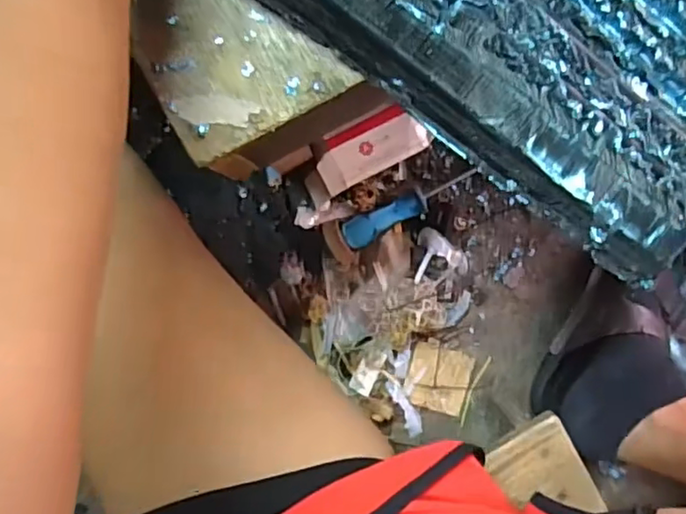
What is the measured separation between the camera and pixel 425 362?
2.180 feet

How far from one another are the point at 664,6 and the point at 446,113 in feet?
0.431

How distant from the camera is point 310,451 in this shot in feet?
1.367

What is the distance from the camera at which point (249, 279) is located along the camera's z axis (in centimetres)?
66.2

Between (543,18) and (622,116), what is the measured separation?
0.071 meters

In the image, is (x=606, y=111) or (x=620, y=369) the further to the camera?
(x=620, y=369)

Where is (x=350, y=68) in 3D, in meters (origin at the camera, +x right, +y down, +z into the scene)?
(0.005, -0.105, 0.337)

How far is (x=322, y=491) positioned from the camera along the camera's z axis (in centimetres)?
39.9

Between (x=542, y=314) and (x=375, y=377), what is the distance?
197 millimetres

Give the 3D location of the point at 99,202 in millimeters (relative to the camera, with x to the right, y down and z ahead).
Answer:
(-84, -20, 221)

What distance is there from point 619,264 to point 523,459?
22.2cm

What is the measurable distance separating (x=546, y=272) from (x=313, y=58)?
429mm

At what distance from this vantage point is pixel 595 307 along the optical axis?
0.608m

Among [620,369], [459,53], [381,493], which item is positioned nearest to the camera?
[459,53]

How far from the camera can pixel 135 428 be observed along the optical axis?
1.296 feet

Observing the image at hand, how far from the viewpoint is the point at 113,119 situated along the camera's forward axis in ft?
0.767

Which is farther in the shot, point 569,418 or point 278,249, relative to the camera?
point 278,249

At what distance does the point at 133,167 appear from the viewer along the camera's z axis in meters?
0.423

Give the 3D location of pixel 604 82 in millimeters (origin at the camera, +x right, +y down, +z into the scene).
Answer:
(145, -97, 327)

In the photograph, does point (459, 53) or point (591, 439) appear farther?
point (591, 439)

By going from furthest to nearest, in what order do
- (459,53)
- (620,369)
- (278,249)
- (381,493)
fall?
(278,249), (620,369), (381,493), (459,53)

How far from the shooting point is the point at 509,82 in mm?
322

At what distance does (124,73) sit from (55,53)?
0.122 ft
